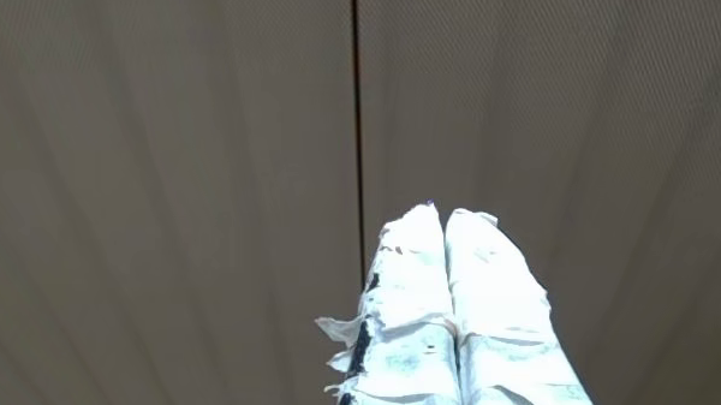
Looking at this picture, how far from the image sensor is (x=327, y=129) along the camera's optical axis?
13.88 inches

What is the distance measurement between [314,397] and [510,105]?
1.008ft

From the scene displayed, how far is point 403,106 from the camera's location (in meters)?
0.340

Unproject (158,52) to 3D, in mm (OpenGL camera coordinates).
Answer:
(-80, 59, -320)

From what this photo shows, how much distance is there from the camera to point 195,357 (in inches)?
20.43

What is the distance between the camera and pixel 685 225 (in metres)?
0.404

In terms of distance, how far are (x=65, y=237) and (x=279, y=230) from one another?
114mm

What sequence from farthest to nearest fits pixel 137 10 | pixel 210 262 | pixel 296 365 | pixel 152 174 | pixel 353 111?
pixel 296 365 > pixel 210 262 > pixel 152 174 > pixel 353 111 > pixel 137 10

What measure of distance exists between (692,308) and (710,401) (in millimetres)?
151

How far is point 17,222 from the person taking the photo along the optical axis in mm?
408

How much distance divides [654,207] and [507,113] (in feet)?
0.349

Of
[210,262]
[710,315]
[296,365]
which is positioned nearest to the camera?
[210,262]

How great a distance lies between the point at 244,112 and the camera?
1.129ft

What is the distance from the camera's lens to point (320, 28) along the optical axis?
0.310 meters

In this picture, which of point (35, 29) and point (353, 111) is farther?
point (353, 111)

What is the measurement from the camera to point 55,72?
0.331 m

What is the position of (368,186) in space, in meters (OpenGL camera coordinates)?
(0.004, 0.007, -0.381)

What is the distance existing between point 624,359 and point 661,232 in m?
0.143

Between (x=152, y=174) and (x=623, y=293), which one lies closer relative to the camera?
(x=152, y=174)

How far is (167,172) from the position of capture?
37.6cm

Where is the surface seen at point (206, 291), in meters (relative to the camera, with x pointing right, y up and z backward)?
(-0.090, -0.053, -0.455)

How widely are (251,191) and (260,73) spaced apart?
76 mm

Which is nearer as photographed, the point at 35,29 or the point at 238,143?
the point at 35,29
